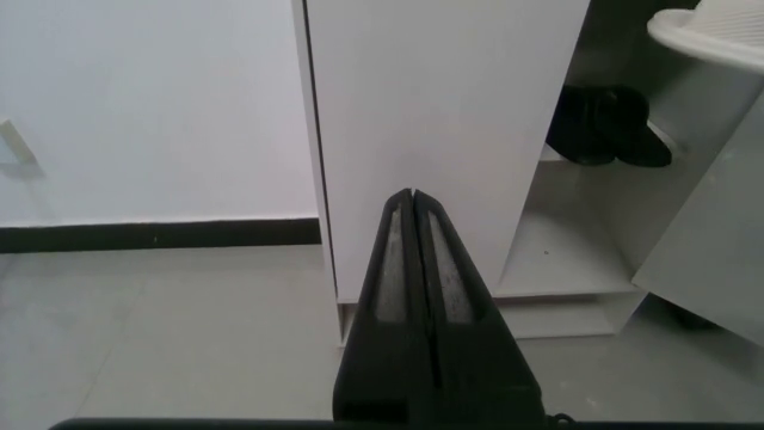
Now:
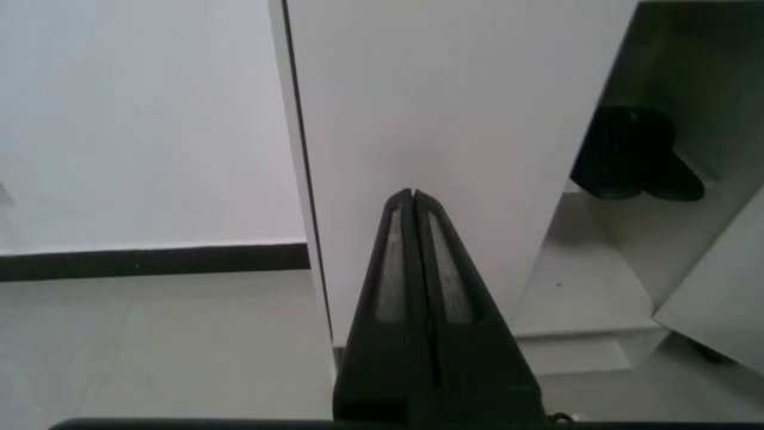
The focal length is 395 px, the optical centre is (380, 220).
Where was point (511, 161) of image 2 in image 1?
[496, 123]
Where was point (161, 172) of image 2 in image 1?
[182, 148]
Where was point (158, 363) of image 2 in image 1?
[176, 325]
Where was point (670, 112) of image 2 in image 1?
[645, 92]
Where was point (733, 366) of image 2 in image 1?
[713, 330]
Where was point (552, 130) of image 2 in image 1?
[530, 95]
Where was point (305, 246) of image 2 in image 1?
[317, 222]
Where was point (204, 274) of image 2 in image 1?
[218, 247]
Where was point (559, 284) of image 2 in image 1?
[546, 252]
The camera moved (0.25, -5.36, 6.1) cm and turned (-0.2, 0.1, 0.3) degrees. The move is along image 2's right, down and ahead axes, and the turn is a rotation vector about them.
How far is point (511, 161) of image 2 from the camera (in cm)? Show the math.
In image 1: (496, 123)
Lens distortion: small
Corrected for the turn = (496, 123) rotated by (0.2, -0.1, -0.3) degrees = (495, 121)
Parallax in y = 121 - 161 = -40 px
Pixels from centre = 121 - 220 = -99 px
Depth = (focal length * move down - pixels from centre * move ahead) / parallax = (395 * (-5.36) - (-99) * 6.1) / (-40) = (-2117.2 - (-603.9)) / (-40) = -1513.3 / (-40) = 37.8 cm
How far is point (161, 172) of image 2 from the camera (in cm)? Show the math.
In image 1: (182, 148)
Lens distortion: small
Corrected for the turn = (182, 148) rotated by (0.2, -0.1, -0.3) degrees = (181, 148)
Parallax in y = 148 - 172 = -24 px
Pixels from centre = 148 - 220 = -72 px
Depth = (focal length * move down - pixels from centre * move ahead) / parallax = (395 * (-5.36) - (-72) * 6.1) / (-24) = (-2117.2 - (-439.2)) / (-24) = -1678 / (-24) = 69.9 cm
